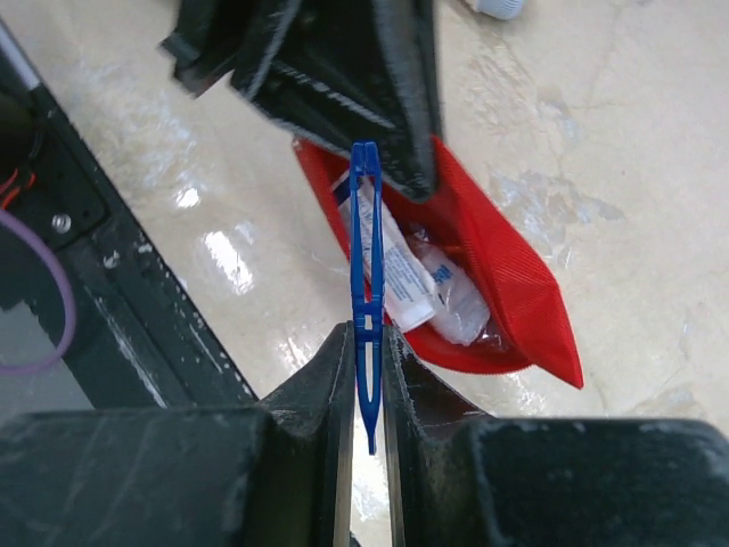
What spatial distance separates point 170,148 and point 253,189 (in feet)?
0.262

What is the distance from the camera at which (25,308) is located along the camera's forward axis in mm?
363

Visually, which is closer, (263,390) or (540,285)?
(540,285)

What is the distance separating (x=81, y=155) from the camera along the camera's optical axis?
1.223ft

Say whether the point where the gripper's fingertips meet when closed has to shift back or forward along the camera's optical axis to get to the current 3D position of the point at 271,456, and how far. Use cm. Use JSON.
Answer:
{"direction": "back", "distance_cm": 11.5}

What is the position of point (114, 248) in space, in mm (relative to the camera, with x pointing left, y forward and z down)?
(215, 369, -26)

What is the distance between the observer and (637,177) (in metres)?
0.377

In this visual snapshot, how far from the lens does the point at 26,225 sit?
0.364 metres

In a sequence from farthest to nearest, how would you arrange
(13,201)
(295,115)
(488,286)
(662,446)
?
(13,201), (488,286), (295,115), (662,446)

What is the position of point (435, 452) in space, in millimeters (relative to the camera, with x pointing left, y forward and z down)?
(-5, 37, 14)

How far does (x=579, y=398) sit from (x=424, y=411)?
34.1cm

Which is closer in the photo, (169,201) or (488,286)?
(488,286)

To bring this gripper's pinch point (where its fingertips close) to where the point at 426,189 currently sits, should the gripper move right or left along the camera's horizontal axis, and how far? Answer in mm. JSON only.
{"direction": "right", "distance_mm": 22}

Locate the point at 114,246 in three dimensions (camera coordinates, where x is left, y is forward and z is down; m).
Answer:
(0.215, 0.369, -0.028)

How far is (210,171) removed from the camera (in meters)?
0.376

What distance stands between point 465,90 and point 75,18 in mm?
341

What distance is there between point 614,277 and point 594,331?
48 mm

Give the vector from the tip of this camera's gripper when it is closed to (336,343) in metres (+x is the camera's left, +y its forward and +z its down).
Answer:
(0.009, -0.028, -0.001)

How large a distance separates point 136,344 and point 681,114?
0.498 metres

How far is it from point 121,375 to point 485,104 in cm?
37.7

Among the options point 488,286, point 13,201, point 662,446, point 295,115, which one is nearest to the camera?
point 662,446

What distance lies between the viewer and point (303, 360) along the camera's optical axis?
0.369 metres

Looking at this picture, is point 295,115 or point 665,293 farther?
point 665,293

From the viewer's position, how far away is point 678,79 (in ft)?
1.251

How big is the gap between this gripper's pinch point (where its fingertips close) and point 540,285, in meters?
0.079

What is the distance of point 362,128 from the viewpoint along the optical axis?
0.545ft

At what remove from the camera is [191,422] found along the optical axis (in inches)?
1.31
